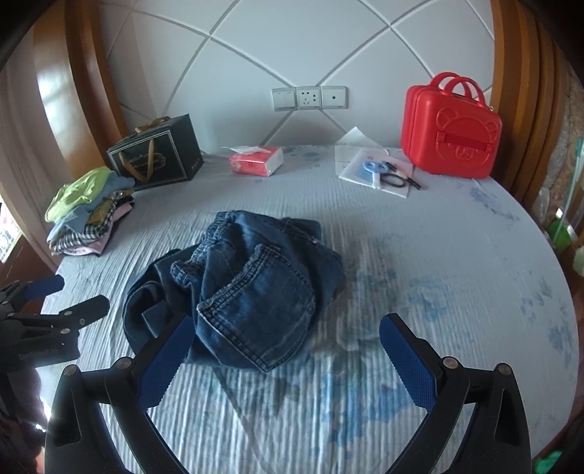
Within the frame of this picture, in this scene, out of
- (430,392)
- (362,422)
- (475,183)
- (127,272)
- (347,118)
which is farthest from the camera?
(347,118)

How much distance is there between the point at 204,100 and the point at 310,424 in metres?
0.943

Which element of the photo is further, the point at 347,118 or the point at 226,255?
the point at 347,118

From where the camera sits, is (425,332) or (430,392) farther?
(425,332)

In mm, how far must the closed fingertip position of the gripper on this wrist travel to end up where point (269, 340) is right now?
111

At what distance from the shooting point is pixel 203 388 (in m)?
0.239

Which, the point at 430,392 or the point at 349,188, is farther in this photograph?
the point at 349,188

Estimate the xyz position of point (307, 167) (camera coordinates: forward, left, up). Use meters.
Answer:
(0.564, -0.051, 0.210)

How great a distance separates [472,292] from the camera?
0.914 ft

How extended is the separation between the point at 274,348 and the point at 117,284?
371mm

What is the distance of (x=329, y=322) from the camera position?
289mm

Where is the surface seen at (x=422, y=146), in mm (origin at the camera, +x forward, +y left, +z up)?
(455, -343, 258)

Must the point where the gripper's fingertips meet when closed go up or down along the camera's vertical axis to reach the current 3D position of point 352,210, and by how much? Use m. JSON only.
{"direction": "up", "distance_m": 0.110}

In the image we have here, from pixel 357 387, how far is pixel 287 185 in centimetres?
43.9

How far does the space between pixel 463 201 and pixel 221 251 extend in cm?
56.6

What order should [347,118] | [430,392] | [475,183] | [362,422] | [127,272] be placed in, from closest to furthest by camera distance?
[430,392] → [362,422] → [127,272] → [475,183] → [347,118]

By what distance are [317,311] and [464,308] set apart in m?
0.243

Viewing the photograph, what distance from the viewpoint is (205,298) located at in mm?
226

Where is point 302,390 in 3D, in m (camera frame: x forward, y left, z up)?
(0.232, -0.017, -0.173)

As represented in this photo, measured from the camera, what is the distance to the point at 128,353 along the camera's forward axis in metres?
0.271

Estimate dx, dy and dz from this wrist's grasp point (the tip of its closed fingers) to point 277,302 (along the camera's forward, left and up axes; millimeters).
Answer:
(105, 12, -22)

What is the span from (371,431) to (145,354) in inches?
10.22

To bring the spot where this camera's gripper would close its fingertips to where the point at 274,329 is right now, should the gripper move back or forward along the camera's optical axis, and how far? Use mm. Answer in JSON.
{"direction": "forward", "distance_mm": 95}

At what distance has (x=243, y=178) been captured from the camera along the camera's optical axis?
21.99 inches

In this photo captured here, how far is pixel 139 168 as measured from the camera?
0.543m

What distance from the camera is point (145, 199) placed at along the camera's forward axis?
0.567m

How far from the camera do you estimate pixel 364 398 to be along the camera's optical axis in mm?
214
